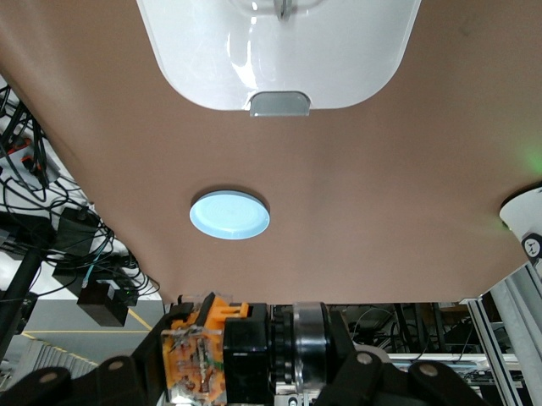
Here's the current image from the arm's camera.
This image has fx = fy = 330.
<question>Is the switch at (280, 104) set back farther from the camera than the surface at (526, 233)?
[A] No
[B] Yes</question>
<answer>A</answer>
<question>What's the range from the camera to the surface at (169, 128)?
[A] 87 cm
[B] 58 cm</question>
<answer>B</answer>
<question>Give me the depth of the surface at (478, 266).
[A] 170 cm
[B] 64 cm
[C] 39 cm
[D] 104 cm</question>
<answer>D</answer>
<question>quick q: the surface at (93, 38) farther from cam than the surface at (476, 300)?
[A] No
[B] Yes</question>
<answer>A</answer>
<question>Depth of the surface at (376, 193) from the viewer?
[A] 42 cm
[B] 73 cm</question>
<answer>B</answer>
